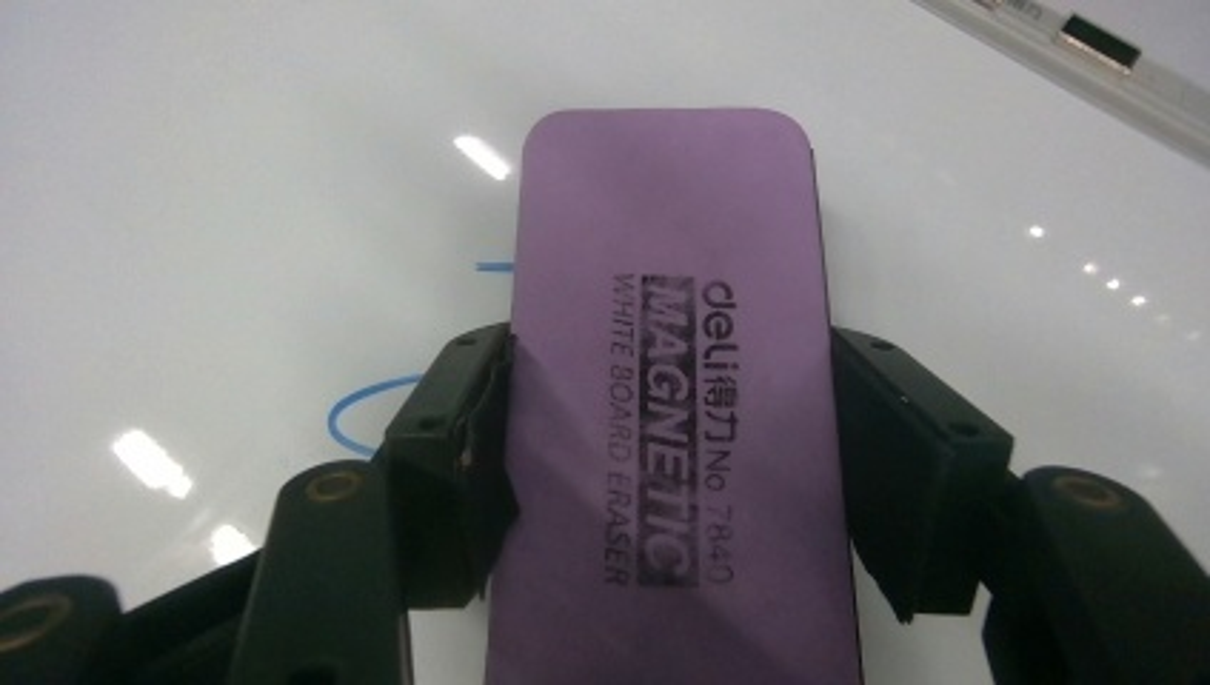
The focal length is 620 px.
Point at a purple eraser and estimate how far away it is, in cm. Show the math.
Location: (674, 577)
Edge pixels: (512, 396), (831, 396)
Span in the image = 831 − 512 = 319 px
True span ≈ 4.3 cm
Depth = focal length × true span / span in the image = 620 × 4.3 / 319 = 8.4 cm
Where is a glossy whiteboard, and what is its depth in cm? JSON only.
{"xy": [258, 221], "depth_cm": 13.4}
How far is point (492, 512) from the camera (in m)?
0.077
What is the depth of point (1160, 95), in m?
0.147
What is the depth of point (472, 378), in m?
0.077
